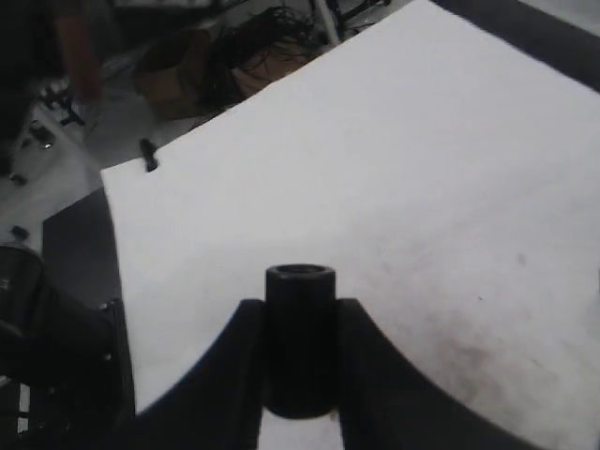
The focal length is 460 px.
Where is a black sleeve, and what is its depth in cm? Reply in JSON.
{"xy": [300, 290], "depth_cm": 10.7}
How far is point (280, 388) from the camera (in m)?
0.107
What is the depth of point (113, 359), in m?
0.517
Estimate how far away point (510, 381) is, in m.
0.362
